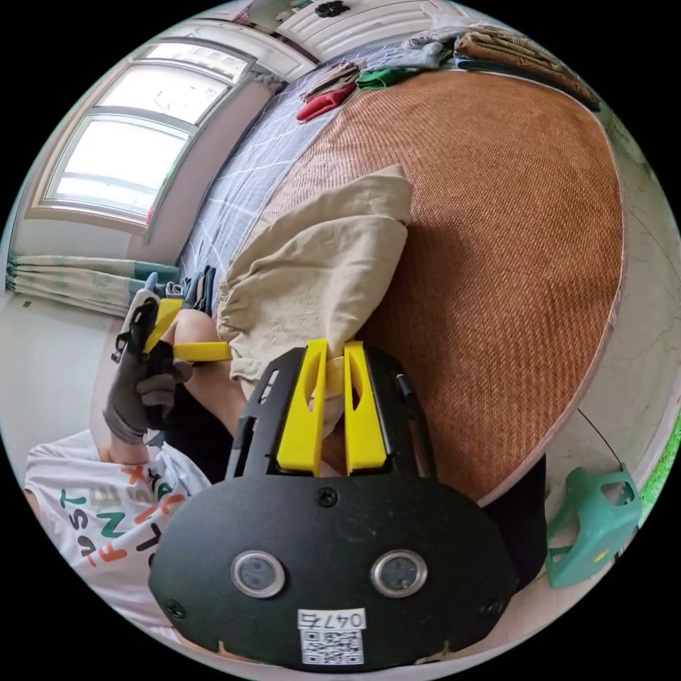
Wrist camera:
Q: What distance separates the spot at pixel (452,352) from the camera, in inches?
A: 6.3 in, roughly.
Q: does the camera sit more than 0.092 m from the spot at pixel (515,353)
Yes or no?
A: yes
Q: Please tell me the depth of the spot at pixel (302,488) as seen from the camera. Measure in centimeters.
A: The depth is 4.6 cm.
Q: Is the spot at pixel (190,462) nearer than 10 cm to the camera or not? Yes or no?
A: no
